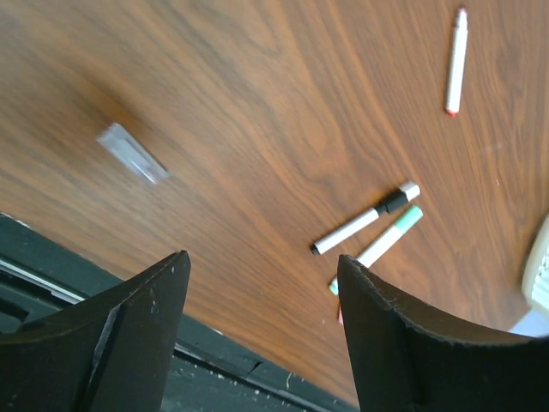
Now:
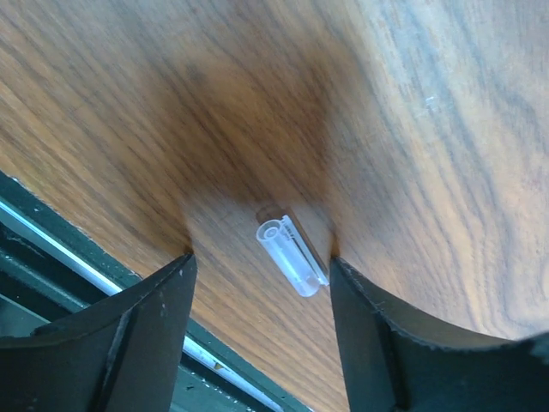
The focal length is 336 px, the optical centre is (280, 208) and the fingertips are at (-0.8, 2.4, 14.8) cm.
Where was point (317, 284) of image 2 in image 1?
[158, 176]
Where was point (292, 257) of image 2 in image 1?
[130, 153]
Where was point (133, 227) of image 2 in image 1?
out of view
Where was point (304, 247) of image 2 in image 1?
[137, 147]
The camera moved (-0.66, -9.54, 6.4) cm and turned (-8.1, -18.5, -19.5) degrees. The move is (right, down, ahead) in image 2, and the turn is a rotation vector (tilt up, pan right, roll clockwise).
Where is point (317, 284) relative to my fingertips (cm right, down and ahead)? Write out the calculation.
Match in image 1: (158, 176)
Lens distortion: small
Corrected for the turn = (158, 176) rotated by (8.1, 18.5, 19.5) degrees = (293, 110)
Parallax in y = 110 - 284 = -174 px
Pixels from centre = 110 - 208 = -98 px
Depth = (focal length × move down - pixels from centre × move ahead) / parallax = (336 × (-9.54) - (-98) × 6.4) / (-174) = (-3205.44 - (-627.2)) / (-174) = -2578.24 / (-174) = 14.8 cm
Right of the camera = (x - centre x) × depth / focal length = (317 - 280) × 14.8 / 336 = 1.6 cm
Down from the camera = (y - centre y) × depth / focal length = (284 - 208) × 14.8 / 336 = 3.3 cm
From the fingertips = (right, down, depth) - fingertips = (1.6, 3.3, 14.8) - (-0.8, 2.4, 14.8) = (2.4, 0.9, 0.0) cm
Between the fingers? maybe
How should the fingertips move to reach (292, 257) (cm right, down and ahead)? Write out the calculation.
Match in image 1: (130, 153)
Lens distortion: small
Corrected for the turn = (130, 153) rotated by (8.1, 18.5, 19.5) degrees = (275, 81)
Parallax in y = 81 - 257 = -176 px
Pixels from centre = 81 - 208 = -127 px
Depth = (focal length × move down - pixels from centre × move ahead) / parallax = (336 × (-9.54) - (-127) × 6.4) / (-176) = (-3205.44 - (-812.8)) / (-176) = -2392.64 / (-176) = 13.6 cm
Right of the camera = (x - centre x) × depth / focal length = (292 - 280) × 13.6 / 336 = 0.5 cm
Down from the camera = (y - centre y) × depth / focal length = (257 - 208) × 13.6 / 336 = 2.0 cm
From the fingertips = (right, down, depth) - fingertips = (0.5, 2.0, 13.6) - (-0.8, 2.4, 14.8) = (1.3, -0.4, -1.2) cm
Between the fingers? maybe
